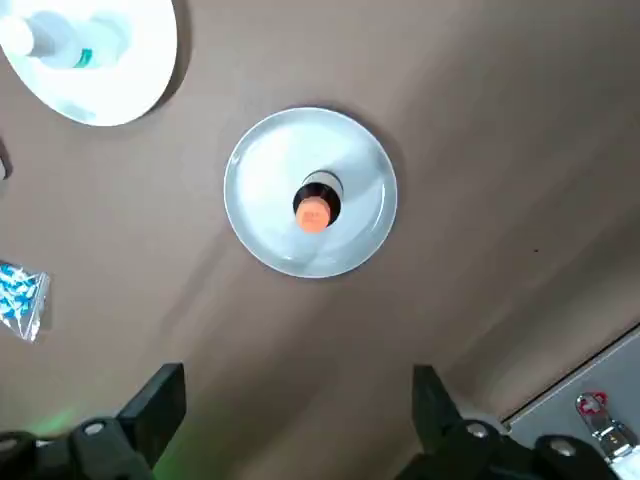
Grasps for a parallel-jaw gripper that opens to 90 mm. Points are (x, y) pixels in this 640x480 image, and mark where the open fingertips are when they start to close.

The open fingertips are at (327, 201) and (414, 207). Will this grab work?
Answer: No

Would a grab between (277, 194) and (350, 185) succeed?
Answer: No

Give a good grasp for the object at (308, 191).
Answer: [[290, 172], [340, 237]]

